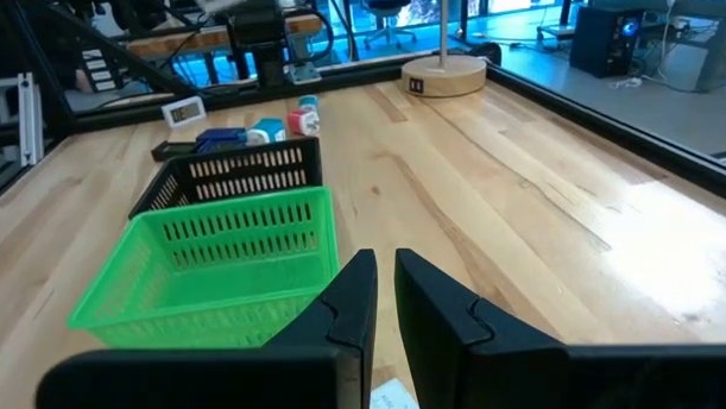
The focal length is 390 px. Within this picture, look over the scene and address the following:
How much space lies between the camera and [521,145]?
45.5 cm

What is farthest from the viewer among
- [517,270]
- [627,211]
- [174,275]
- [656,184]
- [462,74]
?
[462,74]

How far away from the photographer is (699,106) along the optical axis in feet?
8.498

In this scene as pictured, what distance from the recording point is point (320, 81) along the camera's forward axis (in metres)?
0.697

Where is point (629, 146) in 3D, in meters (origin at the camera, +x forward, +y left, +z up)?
(0.420, -0.287, 0.062)

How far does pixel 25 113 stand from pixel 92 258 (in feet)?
1.307

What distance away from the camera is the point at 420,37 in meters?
4.331

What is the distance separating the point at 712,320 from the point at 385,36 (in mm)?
4407

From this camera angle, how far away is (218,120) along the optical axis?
63.4 centimetres

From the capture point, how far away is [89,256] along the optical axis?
0.351m

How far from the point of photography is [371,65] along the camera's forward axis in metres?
0.755

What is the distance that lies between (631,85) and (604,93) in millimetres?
293

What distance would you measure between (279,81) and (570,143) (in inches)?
19.02

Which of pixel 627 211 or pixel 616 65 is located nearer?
pixel 627 211

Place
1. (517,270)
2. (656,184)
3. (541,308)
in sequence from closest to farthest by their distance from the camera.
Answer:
(541,308)
(517,270)
(656,184)

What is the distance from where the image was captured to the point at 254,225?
1.007 feet

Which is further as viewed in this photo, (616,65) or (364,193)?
(616,65)

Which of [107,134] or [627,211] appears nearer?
[627,211]

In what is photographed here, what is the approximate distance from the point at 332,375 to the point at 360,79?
727 mm

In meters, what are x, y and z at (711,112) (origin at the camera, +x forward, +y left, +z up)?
(2.503, -2.235, 0.591)

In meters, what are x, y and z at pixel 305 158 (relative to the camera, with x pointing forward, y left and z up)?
(0.399, 0.059, 0.047)

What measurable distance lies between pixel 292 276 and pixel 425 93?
428mm

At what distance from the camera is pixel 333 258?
0.234m
